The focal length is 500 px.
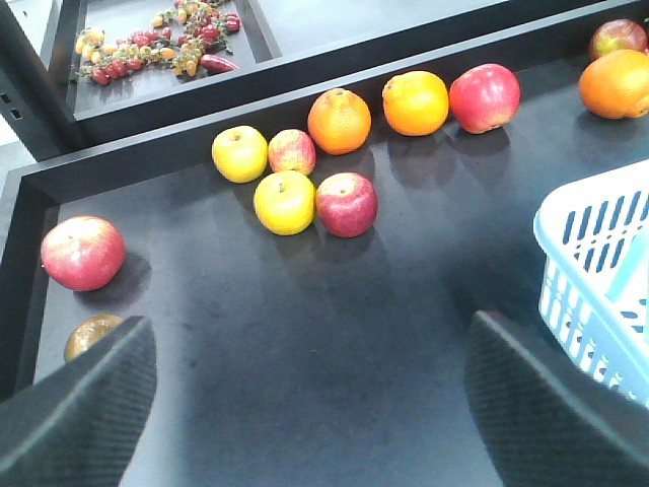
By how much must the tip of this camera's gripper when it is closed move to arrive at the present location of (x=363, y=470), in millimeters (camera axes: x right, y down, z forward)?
(46, 192, 334)

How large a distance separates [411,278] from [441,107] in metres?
0.265

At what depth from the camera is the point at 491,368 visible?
0.348 ft

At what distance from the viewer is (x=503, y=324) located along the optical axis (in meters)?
0.111

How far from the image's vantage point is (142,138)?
0.750m

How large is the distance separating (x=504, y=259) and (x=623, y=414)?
1.770ft

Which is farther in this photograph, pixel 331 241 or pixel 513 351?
pixel 331 241

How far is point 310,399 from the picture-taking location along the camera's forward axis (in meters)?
0.506

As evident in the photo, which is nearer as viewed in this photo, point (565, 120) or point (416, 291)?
point (416, 291)

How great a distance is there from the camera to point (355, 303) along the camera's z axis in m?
0.575

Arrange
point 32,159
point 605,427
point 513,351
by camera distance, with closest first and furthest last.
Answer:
1. point 605,427
2. point 513,351
3. point 32,159

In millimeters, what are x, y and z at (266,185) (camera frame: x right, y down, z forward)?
(-59, -47, 641)

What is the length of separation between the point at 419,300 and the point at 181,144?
1.402ft

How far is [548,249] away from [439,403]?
0.592 feet

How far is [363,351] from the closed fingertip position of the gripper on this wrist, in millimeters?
429

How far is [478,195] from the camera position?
0.660m

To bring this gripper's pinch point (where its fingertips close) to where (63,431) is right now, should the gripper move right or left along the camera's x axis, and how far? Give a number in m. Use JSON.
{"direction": "left", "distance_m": 0.038}

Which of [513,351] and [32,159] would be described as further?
[32,159]

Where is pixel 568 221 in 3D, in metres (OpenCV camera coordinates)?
(0.248, 0.000, 0.490)

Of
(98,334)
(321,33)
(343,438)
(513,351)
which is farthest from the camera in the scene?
(321,33)

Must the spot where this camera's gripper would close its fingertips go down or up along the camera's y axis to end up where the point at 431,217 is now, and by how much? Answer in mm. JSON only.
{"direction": "up", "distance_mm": 35}

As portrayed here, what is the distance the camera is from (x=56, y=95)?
74.9cm

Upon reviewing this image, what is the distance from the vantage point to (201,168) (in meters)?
0.790

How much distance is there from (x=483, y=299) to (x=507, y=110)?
283 mm

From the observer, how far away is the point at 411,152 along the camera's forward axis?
737 mm

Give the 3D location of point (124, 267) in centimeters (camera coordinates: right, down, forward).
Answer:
(-24.9, 6.1, 67.0)
